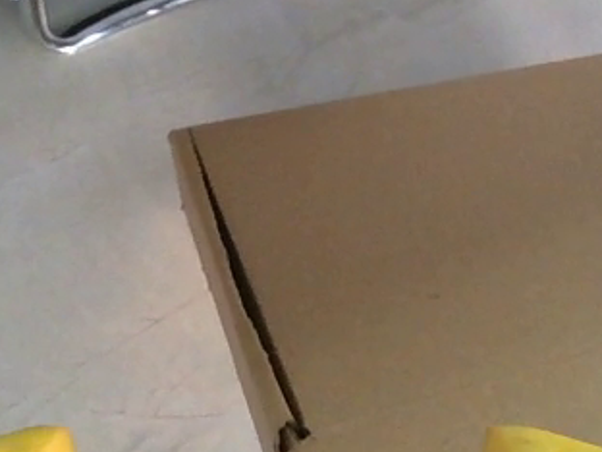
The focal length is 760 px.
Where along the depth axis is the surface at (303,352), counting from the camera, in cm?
about 20.8 centimeters
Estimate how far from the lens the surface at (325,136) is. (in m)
about 0.274 meters
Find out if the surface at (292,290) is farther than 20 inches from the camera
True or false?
false
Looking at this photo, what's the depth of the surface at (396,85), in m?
about 0.396 meters
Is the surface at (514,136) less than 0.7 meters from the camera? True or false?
true
